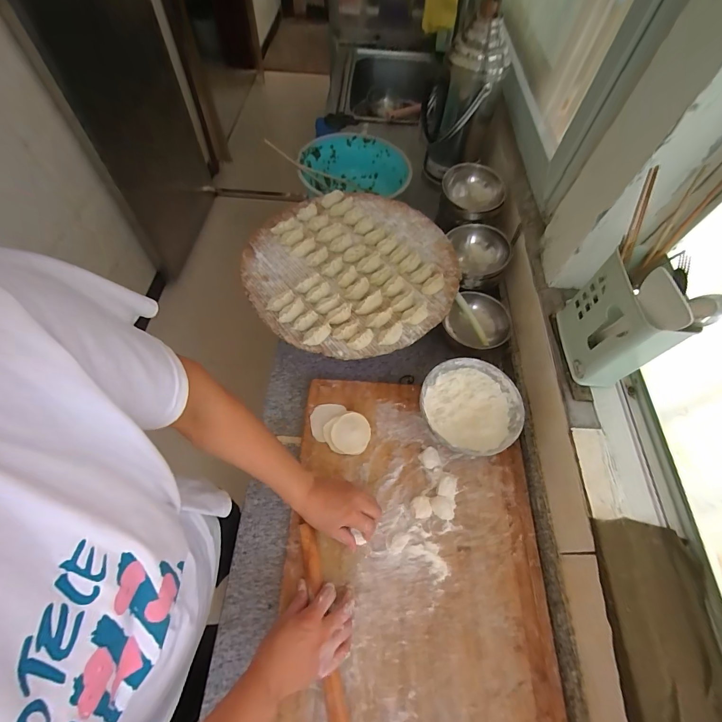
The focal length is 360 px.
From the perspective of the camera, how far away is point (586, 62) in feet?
2.489

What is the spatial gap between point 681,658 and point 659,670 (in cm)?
2.8

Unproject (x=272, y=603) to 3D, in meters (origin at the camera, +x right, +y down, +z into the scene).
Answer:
(-0.132, 0.362, 0.532)

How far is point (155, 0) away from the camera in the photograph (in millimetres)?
1669

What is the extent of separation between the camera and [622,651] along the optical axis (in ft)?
1.340

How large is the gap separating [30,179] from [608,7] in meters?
1.552

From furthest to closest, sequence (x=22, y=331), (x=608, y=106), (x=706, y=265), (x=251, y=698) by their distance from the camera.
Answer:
(x=608, y=106)
(x=706, y=265)
(x=251, y=698)
(x=22, y=331)

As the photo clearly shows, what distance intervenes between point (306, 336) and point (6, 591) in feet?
1.498

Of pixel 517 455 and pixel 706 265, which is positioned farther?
pixel 517 455

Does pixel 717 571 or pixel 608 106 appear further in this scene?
pixel 608 106

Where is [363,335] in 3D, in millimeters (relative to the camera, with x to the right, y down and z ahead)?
(4, -43, 601)

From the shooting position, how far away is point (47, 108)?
117.2 centimetres

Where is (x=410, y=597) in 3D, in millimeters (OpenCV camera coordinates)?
(73, 346, 523)

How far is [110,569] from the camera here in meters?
0.255

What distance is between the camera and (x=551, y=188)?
68.1 cm

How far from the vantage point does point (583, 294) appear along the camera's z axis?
1.793 feet

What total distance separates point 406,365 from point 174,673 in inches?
22.35

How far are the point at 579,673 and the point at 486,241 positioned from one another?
29.01 inches

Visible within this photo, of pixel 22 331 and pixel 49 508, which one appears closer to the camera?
pixel 22 331

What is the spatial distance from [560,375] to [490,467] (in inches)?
7.62

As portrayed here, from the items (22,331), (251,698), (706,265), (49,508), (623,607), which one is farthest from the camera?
(706,265)

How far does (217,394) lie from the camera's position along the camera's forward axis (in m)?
0.432

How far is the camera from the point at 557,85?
2.651 ft
